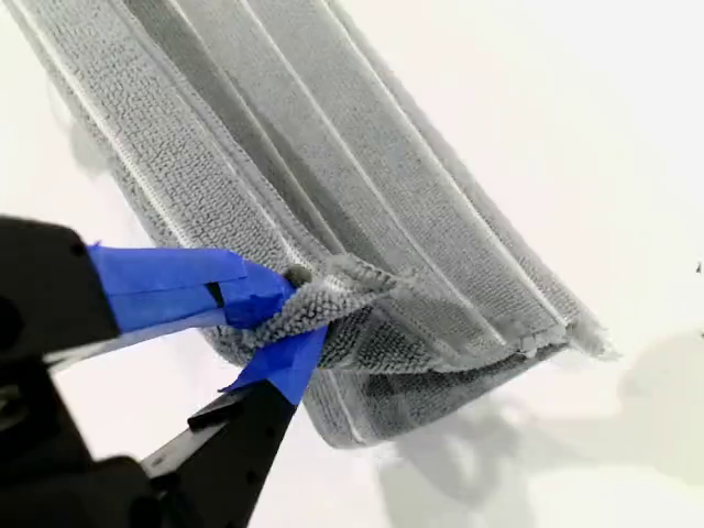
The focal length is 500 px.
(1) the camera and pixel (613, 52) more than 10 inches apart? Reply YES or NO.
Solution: NO.
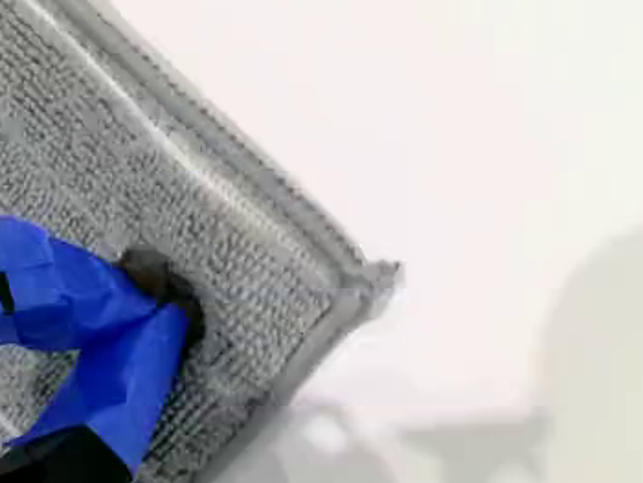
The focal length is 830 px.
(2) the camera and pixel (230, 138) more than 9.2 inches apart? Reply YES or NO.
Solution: NO.
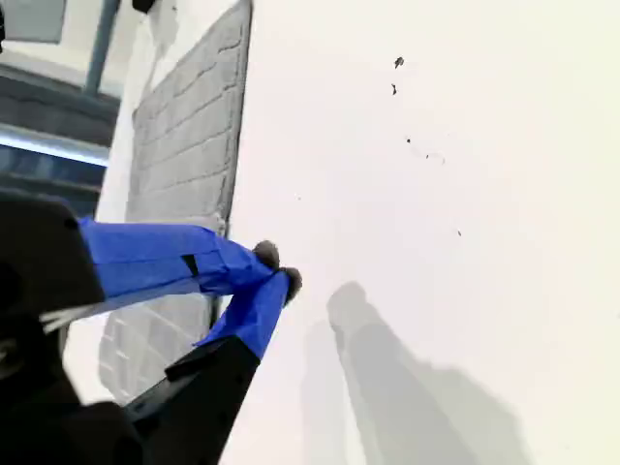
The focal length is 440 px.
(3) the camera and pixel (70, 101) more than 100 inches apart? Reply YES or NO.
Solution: NO.
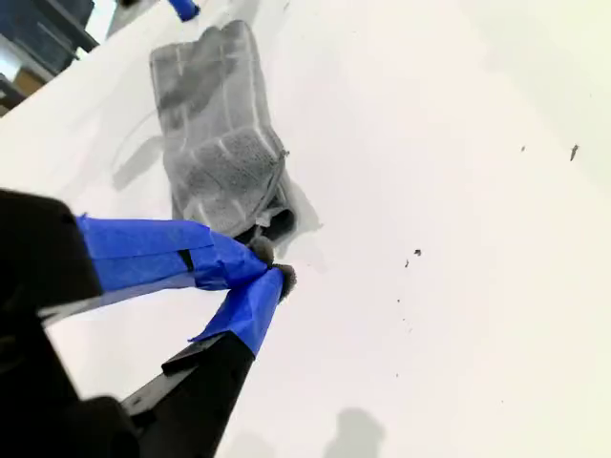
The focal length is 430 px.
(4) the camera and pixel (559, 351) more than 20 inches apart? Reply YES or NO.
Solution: NO.
